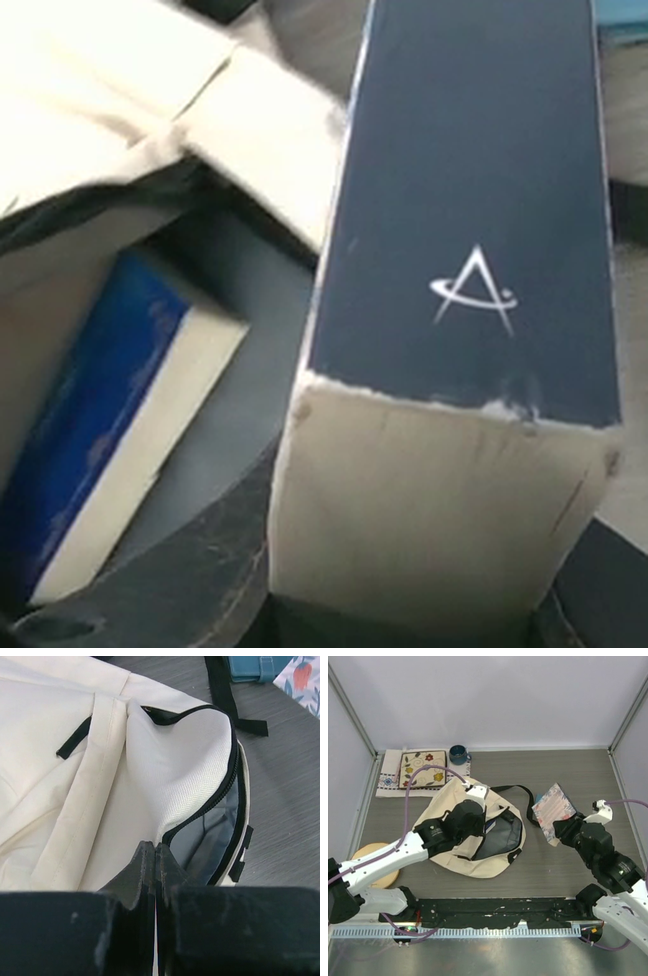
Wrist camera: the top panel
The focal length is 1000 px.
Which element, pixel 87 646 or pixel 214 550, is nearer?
pixel 87 646

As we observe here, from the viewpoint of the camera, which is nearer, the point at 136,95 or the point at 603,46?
the point at 603,46

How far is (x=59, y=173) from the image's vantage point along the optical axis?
42.3 cm

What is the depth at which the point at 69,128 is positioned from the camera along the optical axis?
44.3 centimetres

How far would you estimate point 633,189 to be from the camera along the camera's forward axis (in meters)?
0.352

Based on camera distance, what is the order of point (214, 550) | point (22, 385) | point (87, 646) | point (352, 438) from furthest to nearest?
point (22, 385), point (214, 550), point (352, 438), point (87, 646)

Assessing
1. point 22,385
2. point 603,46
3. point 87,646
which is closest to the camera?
point 87,646

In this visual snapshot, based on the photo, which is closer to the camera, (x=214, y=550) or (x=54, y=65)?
(x=214, y=550)

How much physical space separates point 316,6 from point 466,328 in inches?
16.77

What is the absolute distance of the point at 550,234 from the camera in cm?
8.0

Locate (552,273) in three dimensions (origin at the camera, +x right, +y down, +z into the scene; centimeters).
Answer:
(1.8, -0.4, 7.7)

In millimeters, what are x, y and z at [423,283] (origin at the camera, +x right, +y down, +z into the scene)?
(8, -3, 76)

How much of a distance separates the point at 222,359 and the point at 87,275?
2.64 inches

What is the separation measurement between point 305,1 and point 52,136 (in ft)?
0.441

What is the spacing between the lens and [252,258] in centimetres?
43.9

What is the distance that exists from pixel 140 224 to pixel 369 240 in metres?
0.351

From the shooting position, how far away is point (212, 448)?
0.433m

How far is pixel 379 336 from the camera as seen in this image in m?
0.073

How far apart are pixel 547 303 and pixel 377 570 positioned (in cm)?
2.7

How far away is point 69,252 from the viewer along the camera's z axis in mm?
408

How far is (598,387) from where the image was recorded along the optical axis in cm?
7.1

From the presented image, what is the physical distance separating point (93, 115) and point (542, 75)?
0.382m

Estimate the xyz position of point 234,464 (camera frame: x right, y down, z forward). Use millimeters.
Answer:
(-36, 59, 424)
